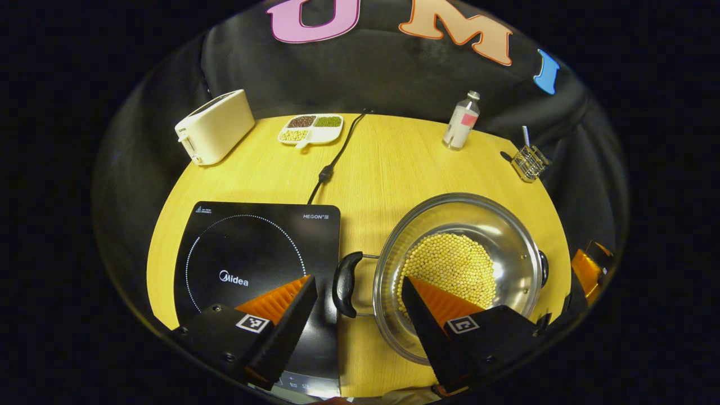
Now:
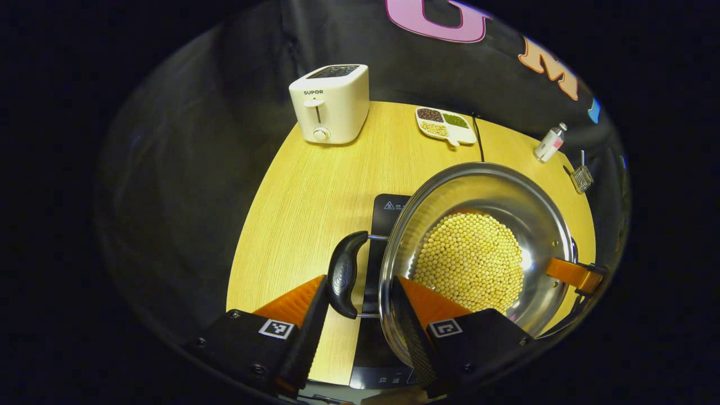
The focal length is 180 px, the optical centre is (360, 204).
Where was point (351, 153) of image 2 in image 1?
[219, 171]
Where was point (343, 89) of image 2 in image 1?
[197, 123]
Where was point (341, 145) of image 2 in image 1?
[213, 165]
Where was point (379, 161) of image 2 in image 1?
[231, 175]
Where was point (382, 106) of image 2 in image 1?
[267, 121]
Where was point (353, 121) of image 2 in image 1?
[216, 145]
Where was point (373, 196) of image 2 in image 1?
hidden
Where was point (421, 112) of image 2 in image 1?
[293, 121]
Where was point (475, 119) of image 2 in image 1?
[363, 116]
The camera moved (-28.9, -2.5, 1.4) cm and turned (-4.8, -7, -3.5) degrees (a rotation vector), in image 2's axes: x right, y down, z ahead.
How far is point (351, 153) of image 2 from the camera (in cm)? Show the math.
Same point in image 1: (219, 171)
Lens distortion: too large to triangulate
Estimated depth ~ 36.0 cm
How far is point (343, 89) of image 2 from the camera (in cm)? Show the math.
Same point in image 1: (197, 123)
Lens distortion: too large to triangulate
Estimated depth ~ 24.0 cm
